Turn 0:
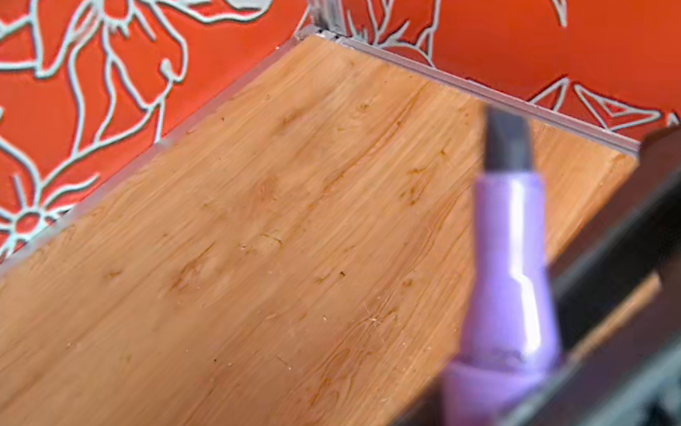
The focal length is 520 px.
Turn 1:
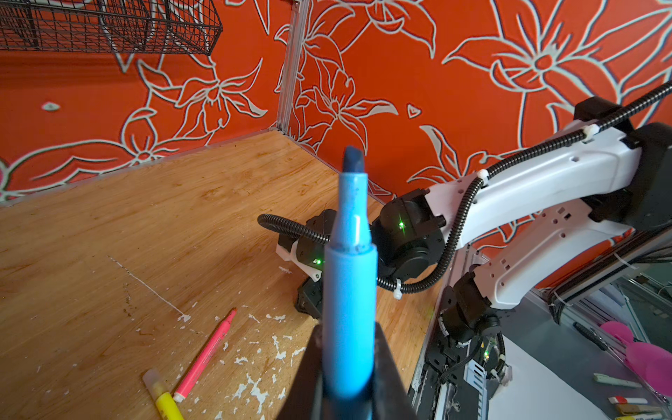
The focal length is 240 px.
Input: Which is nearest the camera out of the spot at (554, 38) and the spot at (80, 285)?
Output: The spot at (80, 285)
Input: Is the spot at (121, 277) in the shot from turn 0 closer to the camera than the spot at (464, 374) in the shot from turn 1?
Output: No
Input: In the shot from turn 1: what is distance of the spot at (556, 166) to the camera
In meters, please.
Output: 0.231 meters
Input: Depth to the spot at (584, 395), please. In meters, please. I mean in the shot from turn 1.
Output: 0.485 meters
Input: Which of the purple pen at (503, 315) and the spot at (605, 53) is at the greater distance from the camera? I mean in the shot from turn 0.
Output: The spot at (605, 53)
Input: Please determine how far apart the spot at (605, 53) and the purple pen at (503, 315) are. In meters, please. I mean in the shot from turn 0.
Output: 0.631 meters
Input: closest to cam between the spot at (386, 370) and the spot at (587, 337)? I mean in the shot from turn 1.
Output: The spot at (386, 370)
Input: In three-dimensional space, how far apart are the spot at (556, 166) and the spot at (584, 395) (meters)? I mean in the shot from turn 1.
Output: 0.560 meters
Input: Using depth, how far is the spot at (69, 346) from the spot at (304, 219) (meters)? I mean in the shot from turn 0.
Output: 0.228 meters
